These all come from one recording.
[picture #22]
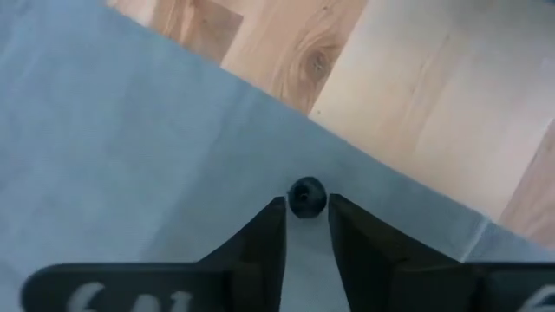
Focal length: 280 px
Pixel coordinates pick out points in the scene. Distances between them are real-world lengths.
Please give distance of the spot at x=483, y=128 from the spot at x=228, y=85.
108 mm
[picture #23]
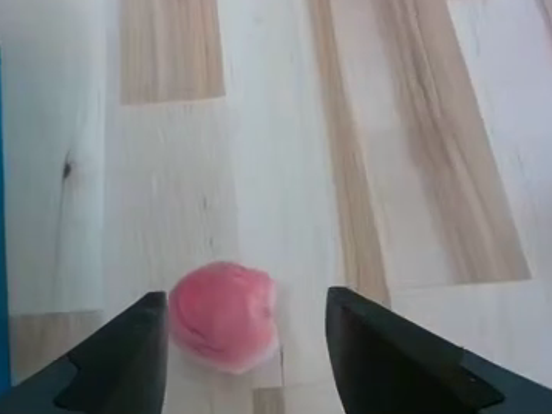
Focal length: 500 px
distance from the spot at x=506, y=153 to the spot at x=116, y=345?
153 mm
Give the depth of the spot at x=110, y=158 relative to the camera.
168 mm
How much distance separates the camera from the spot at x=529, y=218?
174 mm
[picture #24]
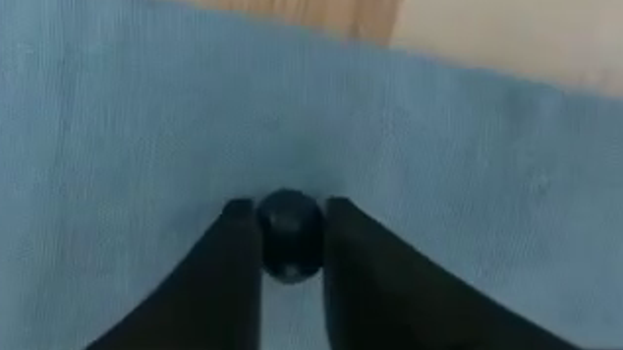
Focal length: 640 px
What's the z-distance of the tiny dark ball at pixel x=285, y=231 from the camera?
107 mm
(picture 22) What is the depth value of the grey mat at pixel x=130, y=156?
122 mm
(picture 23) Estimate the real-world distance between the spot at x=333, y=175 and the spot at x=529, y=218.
63 mm
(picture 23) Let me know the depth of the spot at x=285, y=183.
170 mm
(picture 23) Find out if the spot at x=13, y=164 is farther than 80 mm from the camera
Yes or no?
yes
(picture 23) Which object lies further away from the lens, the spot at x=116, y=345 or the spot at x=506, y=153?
the spot at x=506, y=153
